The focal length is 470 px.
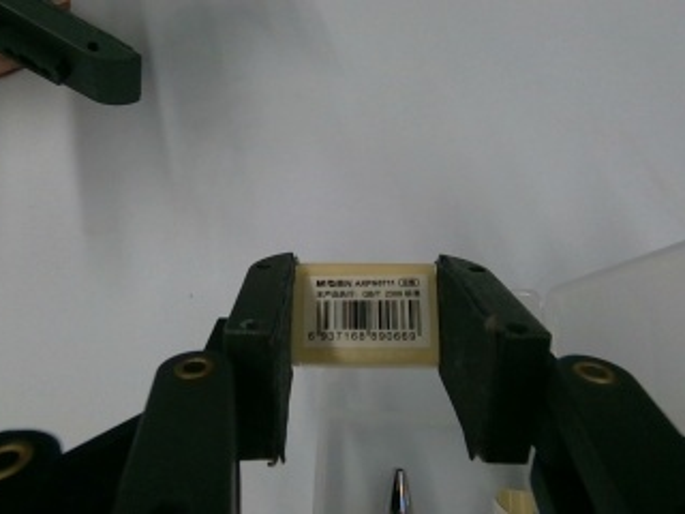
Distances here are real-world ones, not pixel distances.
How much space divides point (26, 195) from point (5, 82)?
7.2 cm

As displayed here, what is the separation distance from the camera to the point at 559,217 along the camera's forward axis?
0.194 m

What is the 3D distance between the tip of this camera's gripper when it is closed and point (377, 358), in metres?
0.030

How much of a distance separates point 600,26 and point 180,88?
212 mm

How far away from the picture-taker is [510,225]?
19.2 cm

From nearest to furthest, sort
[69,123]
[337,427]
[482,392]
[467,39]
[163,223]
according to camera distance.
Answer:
[482,392]
[337,427]
[163,223]
[69,123]
[467,39]

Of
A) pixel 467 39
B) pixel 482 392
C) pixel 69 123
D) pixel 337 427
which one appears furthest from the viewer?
pixel 467 39

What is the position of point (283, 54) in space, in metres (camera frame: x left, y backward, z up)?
(0.030, -0.231, 0.101)

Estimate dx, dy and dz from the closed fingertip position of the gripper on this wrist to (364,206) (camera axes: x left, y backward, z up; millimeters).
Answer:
(-6, -82, 27)

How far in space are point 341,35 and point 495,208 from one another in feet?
0.394

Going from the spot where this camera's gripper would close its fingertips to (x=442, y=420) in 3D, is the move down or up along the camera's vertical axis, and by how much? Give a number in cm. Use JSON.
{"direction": "down", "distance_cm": 5.0}

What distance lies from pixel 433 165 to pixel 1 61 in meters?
0.213

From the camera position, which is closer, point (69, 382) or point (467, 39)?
point (69, 382)

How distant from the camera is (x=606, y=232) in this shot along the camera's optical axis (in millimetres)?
192

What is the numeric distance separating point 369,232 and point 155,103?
12.1 centimetres

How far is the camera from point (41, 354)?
0.167m

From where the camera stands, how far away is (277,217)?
19.2 cm

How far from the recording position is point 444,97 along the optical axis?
8.66 inches

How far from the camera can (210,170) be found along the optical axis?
0.661 feet

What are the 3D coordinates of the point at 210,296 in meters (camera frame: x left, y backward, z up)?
(0.051, -0.177, -0.015)

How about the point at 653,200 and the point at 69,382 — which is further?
the point at 653,200

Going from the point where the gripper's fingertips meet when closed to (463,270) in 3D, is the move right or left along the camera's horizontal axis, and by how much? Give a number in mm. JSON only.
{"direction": "right", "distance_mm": 19}

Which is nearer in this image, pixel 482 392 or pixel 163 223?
pixel 482 392

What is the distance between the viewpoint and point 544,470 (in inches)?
2.59

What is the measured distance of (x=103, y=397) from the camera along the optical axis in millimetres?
161

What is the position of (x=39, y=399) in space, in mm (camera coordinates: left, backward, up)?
(109, -160, -51)

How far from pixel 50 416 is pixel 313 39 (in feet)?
0.669
